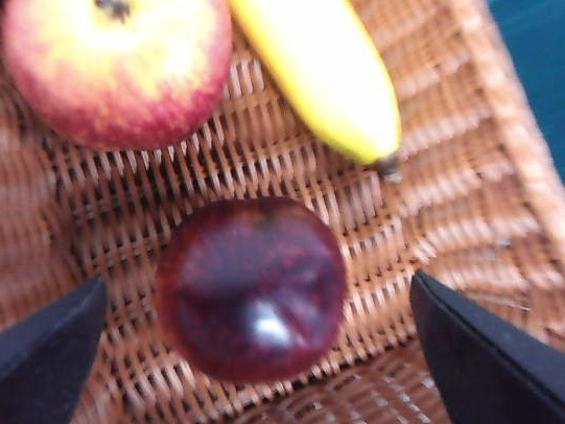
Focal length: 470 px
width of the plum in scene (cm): 5.8
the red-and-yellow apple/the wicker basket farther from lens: wicker basket
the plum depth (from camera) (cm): 13.1
